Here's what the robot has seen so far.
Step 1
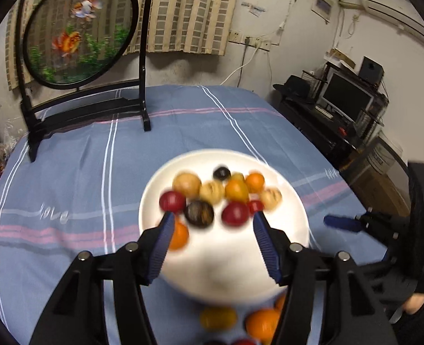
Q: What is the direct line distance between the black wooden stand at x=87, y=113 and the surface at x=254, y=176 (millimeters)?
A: 425
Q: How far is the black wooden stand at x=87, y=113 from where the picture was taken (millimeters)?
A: 338
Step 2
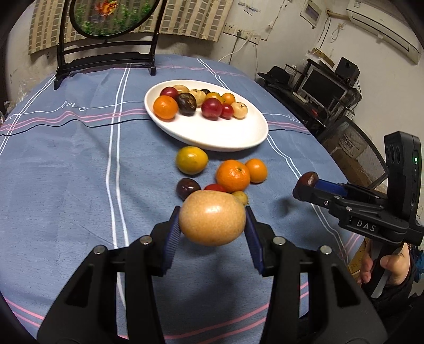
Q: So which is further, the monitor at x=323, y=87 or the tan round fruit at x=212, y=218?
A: monitor
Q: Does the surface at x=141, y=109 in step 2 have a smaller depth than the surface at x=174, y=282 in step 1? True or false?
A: False.
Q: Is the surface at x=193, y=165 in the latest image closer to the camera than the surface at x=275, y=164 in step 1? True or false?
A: True.
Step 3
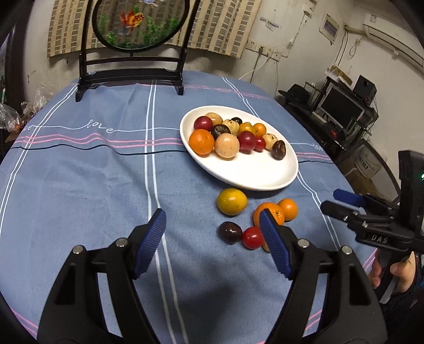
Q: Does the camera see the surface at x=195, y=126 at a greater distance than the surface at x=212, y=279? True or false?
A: True.
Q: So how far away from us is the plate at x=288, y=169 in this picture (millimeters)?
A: 313
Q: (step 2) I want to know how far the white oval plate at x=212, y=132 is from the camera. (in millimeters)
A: 294
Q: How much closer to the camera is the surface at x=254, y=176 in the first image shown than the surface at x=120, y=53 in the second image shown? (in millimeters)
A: 99
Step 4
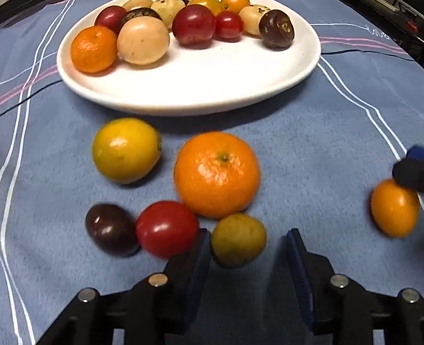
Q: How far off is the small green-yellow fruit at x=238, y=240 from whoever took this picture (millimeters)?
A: 109
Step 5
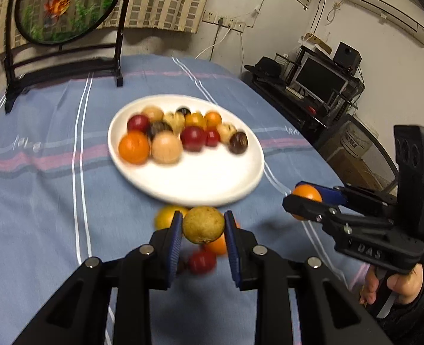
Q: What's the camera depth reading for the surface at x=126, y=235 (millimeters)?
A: 182
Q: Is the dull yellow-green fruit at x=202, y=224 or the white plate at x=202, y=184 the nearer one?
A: dull yellow-green fruit
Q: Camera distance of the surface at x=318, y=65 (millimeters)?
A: 1123
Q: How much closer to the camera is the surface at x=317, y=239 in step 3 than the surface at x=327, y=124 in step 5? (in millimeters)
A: 669
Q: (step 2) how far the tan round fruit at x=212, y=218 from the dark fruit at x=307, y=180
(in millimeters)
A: 137
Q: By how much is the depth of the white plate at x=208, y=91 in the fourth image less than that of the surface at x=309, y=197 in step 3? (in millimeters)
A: 105
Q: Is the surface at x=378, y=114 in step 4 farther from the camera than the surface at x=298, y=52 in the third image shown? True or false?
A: False.
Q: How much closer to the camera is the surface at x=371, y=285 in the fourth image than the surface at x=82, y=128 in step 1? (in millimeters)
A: 238
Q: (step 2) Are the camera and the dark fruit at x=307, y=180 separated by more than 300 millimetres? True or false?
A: False.
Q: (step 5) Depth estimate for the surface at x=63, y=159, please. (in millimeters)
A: 210
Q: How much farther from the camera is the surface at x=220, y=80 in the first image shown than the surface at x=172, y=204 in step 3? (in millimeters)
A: 841
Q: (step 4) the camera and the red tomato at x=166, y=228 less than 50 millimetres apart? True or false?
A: False.
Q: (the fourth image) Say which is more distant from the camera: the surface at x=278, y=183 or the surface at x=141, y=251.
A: surface at x=278, y=183
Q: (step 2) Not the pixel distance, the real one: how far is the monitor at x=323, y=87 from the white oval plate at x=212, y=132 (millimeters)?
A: 1468
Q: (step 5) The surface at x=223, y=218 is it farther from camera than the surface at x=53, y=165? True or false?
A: False.
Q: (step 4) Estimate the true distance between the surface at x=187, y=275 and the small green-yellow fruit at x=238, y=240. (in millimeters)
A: 35
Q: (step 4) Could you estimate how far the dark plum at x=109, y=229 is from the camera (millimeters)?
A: 109
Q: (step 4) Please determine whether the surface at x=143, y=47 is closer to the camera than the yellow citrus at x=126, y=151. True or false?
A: False.
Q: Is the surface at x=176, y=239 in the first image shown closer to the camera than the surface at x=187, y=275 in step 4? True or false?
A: False.
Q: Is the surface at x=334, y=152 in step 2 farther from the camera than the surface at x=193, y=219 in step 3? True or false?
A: True.
